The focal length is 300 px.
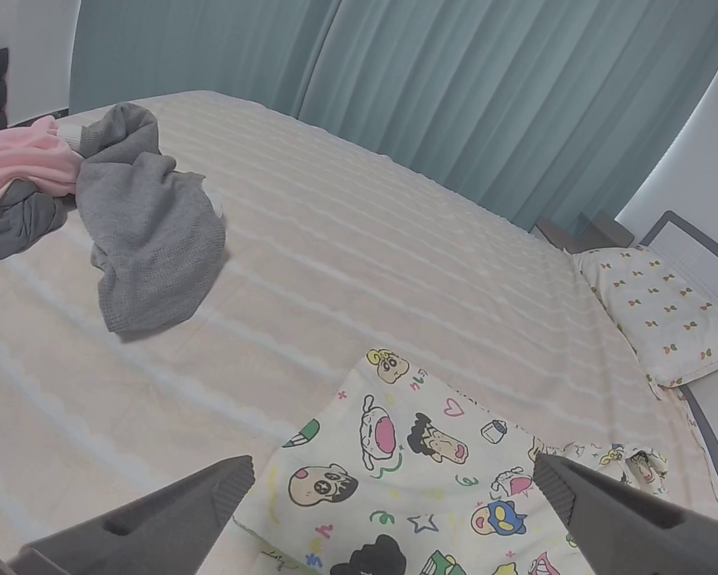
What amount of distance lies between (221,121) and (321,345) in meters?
0.793

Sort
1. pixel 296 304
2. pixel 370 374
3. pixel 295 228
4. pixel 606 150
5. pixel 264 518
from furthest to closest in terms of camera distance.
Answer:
pixel 606 150 → pixel 295 228 → pixel 296 304 → pixel 370 374 → pixel 264 518

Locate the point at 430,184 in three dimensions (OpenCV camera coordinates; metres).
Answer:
(0.247, -0.370, 1.021)

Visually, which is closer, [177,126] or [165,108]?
[177,126]

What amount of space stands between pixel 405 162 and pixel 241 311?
1266mm

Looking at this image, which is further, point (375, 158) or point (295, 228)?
point (375, 158)

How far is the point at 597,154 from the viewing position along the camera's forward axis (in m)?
1.150

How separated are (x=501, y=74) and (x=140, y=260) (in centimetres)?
143.8

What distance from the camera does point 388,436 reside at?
0.240 m

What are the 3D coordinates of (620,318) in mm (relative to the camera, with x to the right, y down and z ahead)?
(812, 83, 720)

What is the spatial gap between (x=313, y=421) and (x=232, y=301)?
15.7 cm

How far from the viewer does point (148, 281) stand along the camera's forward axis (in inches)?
9.39

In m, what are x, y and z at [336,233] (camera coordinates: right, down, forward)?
(-0.038, -0.090, 0.498)

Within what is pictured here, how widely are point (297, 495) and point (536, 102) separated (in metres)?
1.559

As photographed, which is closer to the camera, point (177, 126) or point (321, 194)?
point (321, 194)

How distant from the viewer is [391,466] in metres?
0.217

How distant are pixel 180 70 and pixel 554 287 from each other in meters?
1.885

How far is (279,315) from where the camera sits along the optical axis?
317 mm

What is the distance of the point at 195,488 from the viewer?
6.4cm

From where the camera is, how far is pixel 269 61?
1171 mm

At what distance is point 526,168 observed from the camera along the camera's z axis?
1.260 meters

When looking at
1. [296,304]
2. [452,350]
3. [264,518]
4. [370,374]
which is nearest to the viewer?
[264,518]

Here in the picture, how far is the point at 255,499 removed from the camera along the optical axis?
17.3 centimetres
